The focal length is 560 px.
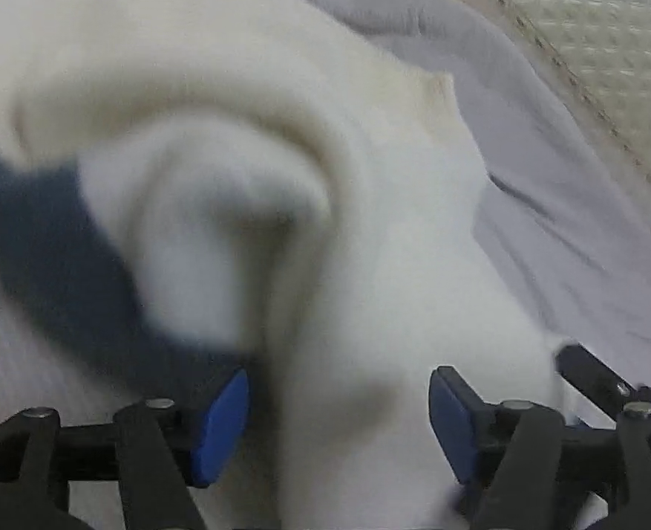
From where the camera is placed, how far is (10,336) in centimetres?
19.9

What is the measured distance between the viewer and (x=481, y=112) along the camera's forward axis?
72.1 cm

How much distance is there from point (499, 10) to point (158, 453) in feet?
3.380

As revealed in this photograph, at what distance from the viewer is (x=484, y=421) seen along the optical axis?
98 mm

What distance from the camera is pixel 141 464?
0.076 m

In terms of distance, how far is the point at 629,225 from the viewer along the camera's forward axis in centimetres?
90.3

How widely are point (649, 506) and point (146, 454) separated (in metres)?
0.073

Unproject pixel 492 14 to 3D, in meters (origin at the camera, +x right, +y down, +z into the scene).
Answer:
(0.307, -0.461, 0.918)

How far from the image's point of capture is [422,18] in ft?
2.197

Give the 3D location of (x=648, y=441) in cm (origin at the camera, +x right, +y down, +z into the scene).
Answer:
(5.4, 3.0, 7.9)

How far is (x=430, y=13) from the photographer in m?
0.669

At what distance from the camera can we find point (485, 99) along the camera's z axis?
28.63 inches

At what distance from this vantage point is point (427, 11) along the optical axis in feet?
2.190

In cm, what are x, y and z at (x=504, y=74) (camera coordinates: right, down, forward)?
(25.3, -26.9, 72.7)

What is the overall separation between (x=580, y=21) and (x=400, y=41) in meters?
0.492
